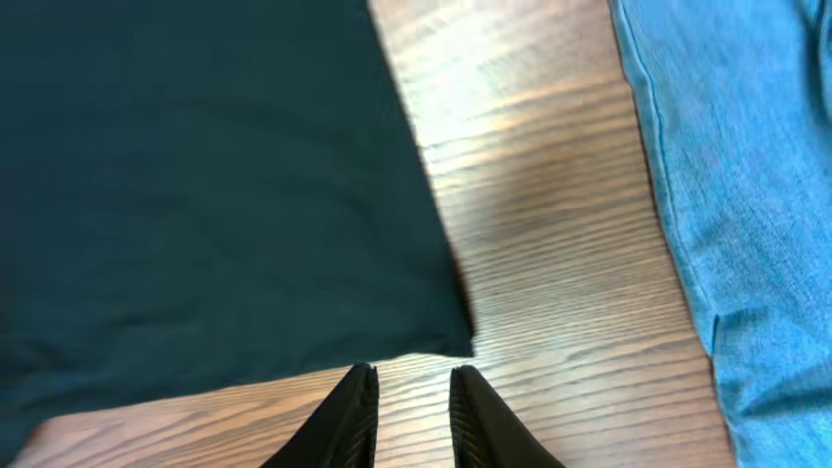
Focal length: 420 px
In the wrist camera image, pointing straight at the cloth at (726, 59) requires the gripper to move up.
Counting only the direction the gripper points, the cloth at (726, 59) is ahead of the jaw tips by 15 centimetres.
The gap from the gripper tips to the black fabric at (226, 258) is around 25 centimetres.
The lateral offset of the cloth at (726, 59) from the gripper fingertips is 15 centimetres to the right.
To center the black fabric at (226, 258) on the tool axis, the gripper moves 13 centimetres to the left and 7 centimetres down.
